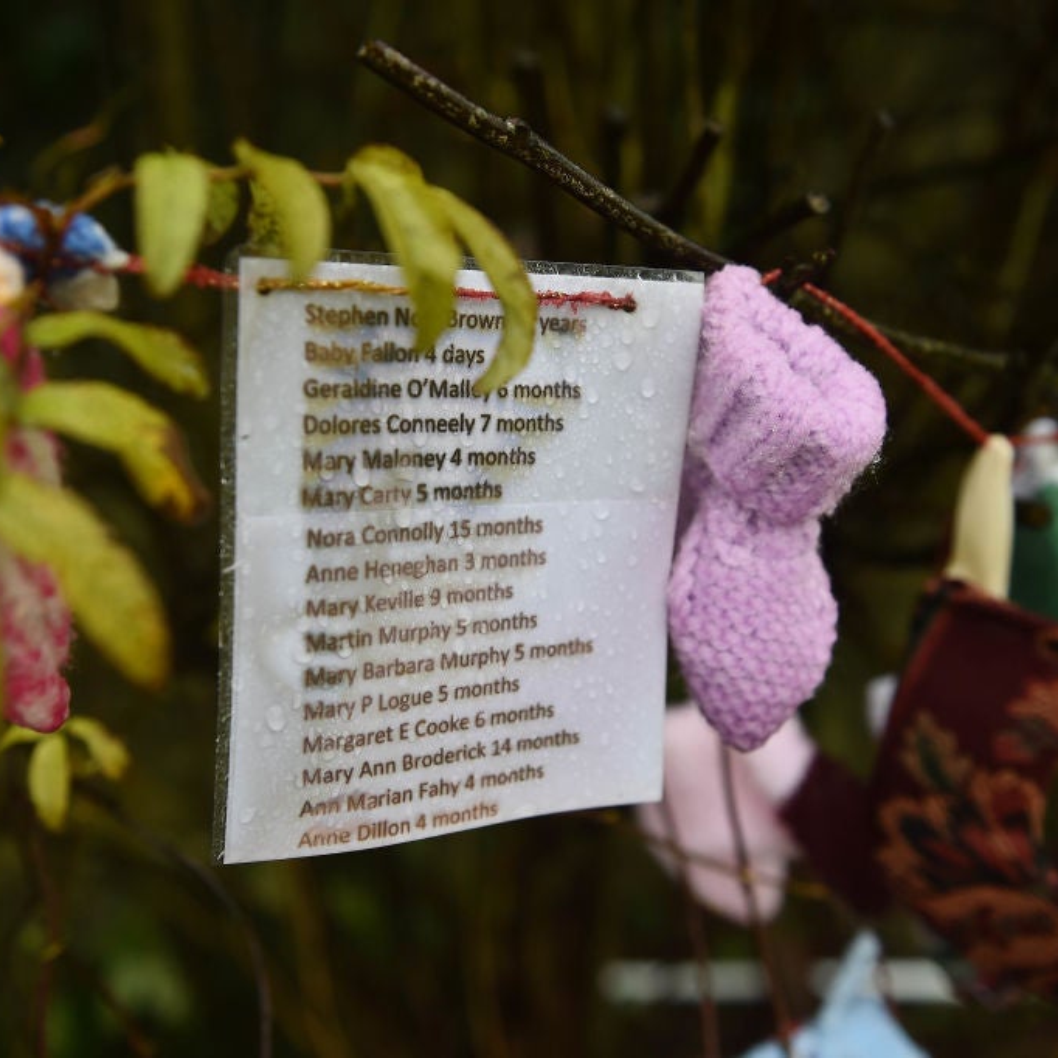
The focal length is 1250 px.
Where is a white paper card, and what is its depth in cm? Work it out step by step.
Location: (449, 557)
Endpoints: (368, 844), (535, 267)
Size in pixels = sqrt((535 - 368)**2 + (844 - 267)**2) = 601 px
Real size ~ 12.7 cm
Distance from the camera = focal length * real size / size in pixels = 1250 * 12.7 / 601 = 26.4 cm
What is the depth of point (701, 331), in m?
0.28
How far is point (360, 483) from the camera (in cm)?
25.2
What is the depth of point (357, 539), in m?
0.25
